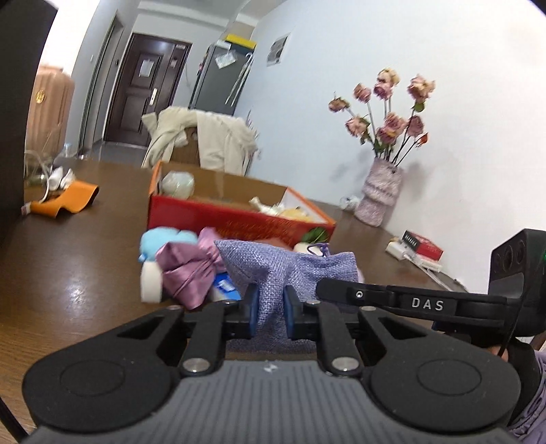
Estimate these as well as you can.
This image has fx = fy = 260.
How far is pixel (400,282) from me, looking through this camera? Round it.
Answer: ~0.5 meters
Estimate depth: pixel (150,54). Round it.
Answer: ~3.3 meters
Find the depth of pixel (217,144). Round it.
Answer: ~1.2 meters
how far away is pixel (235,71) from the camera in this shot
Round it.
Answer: ~2.6 meters
